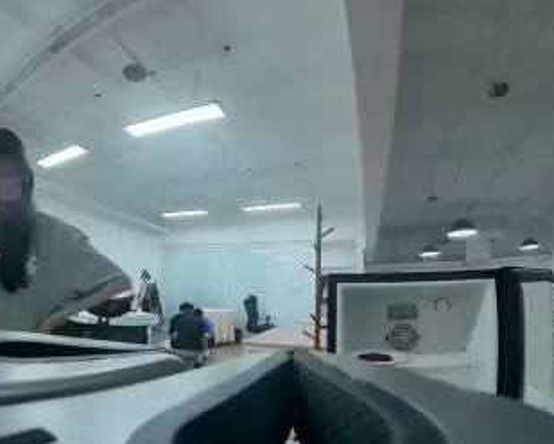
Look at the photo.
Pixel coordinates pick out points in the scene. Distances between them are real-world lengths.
How far from the spot at (69, 72) is the spot at (395, 9)? -> 11.8 ft.
Can you tell how far the spot at (336, 319) is from the camera? -> 1.9 ft.
Check whether the distance from the camera to the spot at (69, 72) exceeds 6 ft. Return a boolean. -> True
The fridge at (438, 332) to the spot at (336, 319), how far? -> 1.2 ft.
What's the z-distance of the fridge at (438, 332) from the camera? -> 2.2 ft.
Which is nearer to the camera, would you say: the spot at (328, 299) or the spot at (49, 181)? -> The spot at (328, 299).
